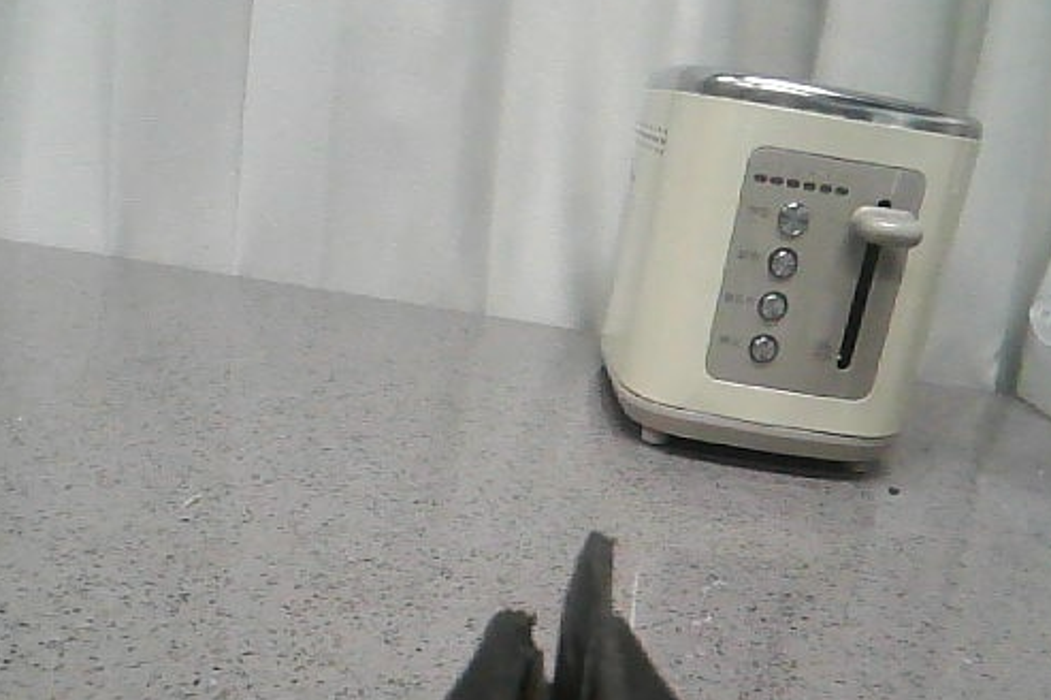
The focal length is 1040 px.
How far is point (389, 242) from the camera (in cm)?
75.3
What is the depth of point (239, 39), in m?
0.708
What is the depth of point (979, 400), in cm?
75.7
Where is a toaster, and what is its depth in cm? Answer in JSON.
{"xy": [791, 210], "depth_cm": 47.6}
